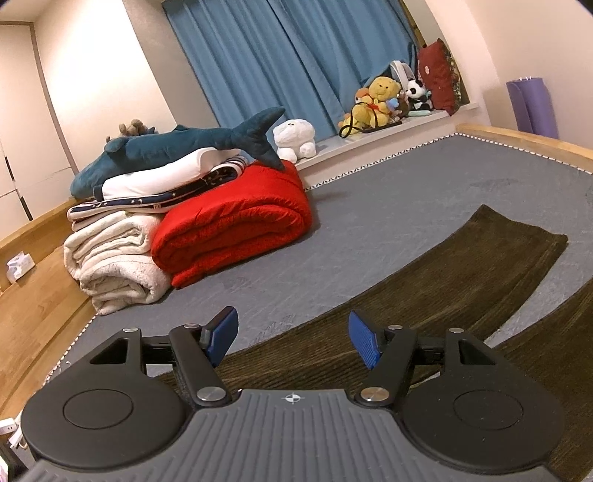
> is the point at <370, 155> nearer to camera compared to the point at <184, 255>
No
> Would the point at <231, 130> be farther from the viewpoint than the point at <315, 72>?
No
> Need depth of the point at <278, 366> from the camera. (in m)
0.492
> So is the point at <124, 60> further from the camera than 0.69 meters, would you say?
Yes
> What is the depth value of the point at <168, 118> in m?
1.232
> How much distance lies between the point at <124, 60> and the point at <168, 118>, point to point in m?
0.514
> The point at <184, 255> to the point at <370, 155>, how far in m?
1.018
